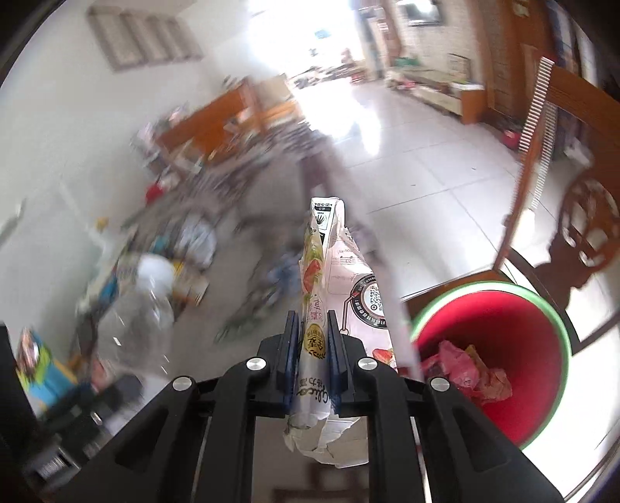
[request] How far is the point at (339, 168) from where the picture was taken? Tell me briefly.
[reply] Looks like 39.7 centimeters.
[request] Which is the closer of the two, the point at (198, 74) or the point at (460, 437)? Tell me briefly.
[reply] The closer one is the point at (460, 437).
[request] For this photo, is the point at (140, 94) or the point at (472, 276) closer to the camera? Tell me briefly.
[reply] The point at (472, 276) is closer.
[request] From the camera, how far is the point at (207, 84)? Tell me briefly.
[reply] Around 207.1 centimeters.
[request] how far away is the point at (503, 211) from the camera in this shot
Tell me briefly.
[reply] That's 103.3 centimeters.
